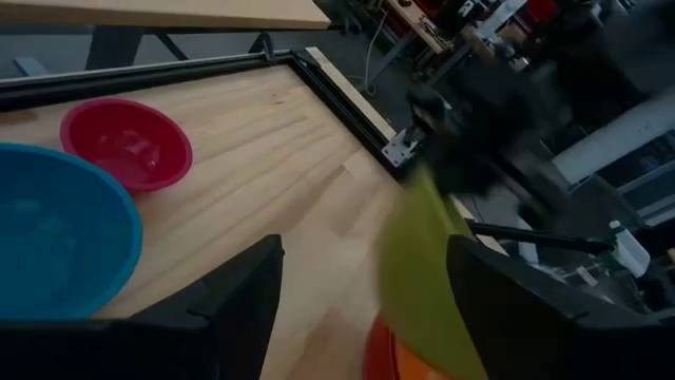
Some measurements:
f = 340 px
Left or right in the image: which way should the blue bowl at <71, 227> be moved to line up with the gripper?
right

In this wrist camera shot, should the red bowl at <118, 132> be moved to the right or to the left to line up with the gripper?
right

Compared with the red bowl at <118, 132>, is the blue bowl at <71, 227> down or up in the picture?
down

